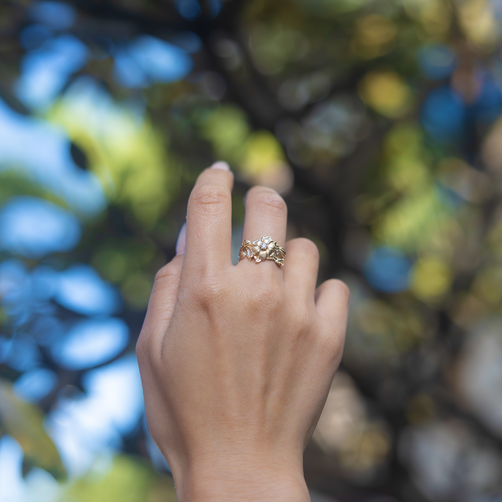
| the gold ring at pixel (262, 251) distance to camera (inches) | 8 |
